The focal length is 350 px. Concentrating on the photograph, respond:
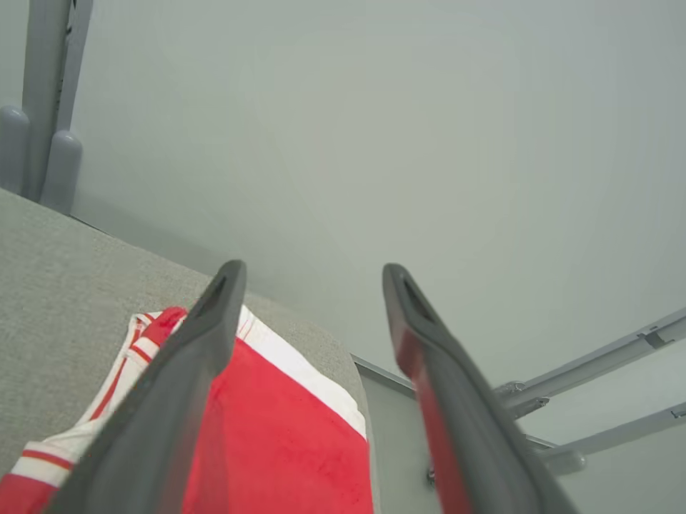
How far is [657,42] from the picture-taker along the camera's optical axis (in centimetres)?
39.1

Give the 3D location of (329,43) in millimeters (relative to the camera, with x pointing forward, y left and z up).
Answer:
(396, 16, 245)

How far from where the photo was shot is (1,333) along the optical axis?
0.182 metres

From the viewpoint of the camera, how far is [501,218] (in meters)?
0.565

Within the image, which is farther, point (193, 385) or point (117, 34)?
point (117, 34)

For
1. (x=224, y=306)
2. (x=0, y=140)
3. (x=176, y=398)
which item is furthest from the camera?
(x=0, y=140)

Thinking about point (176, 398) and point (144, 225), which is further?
point (144, 225)

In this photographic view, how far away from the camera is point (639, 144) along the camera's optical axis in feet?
1.556

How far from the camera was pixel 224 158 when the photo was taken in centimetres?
48.6

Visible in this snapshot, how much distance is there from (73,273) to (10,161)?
0.384 m

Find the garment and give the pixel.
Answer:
(285, 436)

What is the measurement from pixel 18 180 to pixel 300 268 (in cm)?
45.0

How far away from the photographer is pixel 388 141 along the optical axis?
1.579 feet

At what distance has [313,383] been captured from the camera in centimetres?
28.9

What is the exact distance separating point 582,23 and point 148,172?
1.870 ft

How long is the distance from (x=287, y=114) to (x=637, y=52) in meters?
0.410

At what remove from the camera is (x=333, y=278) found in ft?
2.146

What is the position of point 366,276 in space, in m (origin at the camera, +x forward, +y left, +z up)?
(0.654, -0.044, -0.034)
